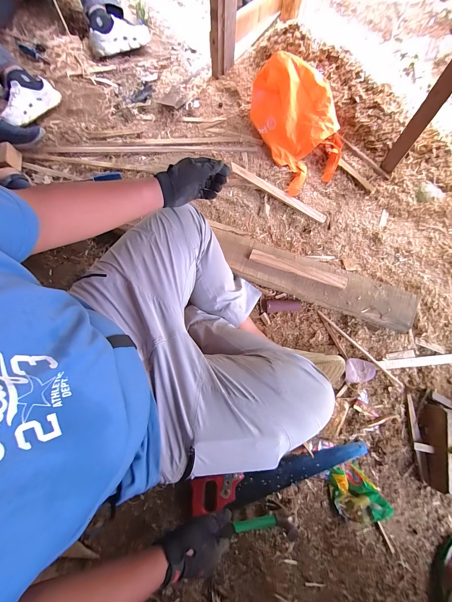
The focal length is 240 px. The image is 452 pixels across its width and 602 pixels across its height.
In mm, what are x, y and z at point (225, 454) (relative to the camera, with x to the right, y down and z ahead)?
(-1, 267, 408)

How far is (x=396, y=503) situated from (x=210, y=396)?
58.6 centimetres

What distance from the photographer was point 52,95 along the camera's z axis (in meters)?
1.05

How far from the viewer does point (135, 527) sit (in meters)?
0.58

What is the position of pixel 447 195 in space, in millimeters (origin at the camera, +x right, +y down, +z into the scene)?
(781, -372, 836)

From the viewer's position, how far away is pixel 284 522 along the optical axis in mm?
478

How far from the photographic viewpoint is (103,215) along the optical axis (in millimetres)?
449

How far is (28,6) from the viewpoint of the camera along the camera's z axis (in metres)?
1.24

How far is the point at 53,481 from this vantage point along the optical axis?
0.736 ft

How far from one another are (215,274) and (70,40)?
1544 millimetres

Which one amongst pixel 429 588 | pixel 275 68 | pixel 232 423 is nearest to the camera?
pixel 232 423

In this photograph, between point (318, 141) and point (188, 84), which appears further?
point (188, 84)

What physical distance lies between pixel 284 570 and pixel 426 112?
1270mm

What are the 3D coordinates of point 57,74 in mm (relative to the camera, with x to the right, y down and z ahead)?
(-795, -1068, 1138)

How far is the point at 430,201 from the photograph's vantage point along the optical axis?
2.769 ft

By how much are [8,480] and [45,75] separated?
1675 millimetres

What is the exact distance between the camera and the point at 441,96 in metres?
0.65

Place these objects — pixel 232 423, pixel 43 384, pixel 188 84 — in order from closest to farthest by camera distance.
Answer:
pixel 43 384 < pixel 232 423 < pixel 188 84

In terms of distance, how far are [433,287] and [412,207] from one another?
314mm

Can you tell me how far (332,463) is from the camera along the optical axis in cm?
60.6

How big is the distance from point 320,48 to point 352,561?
1602 millimetres

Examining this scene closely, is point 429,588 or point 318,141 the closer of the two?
point 429,588

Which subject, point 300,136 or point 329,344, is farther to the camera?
point 300,136
